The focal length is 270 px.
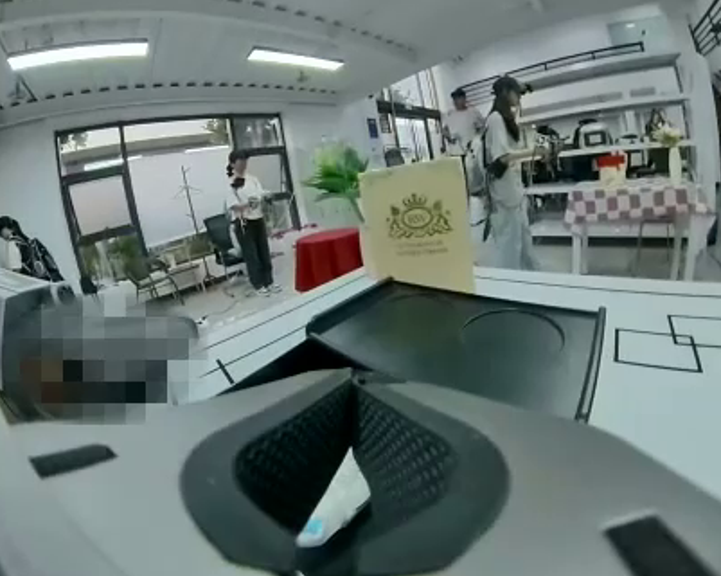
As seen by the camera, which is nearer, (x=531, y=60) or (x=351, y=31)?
(x=351, y=31)

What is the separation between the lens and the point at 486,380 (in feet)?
0.592

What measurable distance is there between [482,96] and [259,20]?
5.535 meters

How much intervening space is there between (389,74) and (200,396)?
195.93 inches

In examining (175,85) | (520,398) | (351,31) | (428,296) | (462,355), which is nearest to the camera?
(520,398)

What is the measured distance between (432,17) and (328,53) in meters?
1.498

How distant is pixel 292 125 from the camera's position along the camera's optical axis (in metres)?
4.082

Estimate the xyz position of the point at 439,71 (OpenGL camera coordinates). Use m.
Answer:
(1.999, 5.097, -5.068)

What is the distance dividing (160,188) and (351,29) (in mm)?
3488

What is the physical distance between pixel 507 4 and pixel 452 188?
3794 mm

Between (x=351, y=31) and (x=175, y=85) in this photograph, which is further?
(x=175, y=85)

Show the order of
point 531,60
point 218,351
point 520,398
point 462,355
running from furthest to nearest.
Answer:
point 531,60, point 218,351, point 462,355, point 520,398

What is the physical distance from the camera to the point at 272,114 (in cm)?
407.5

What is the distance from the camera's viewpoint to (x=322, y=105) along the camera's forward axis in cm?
431.7

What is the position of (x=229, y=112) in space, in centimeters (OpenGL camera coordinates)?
(-220.3, 283.8, -358.1)

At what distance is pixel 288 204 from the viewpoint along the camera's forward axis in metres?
4.648

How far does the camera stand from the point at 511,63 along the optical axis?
4.485 m

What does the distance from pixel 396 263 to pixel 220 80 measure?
4420 mm

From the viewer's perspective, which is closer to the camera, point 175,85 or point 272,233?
point 175,85

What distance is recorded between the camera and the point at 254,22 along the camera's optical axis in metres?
1.660

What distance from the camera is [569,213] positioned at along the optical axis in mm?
1470

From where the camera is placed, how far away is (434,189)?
1.206 ft

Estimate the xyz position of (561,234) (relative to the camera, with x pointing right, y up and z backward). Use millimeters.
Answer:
(2282, 507, -2638)
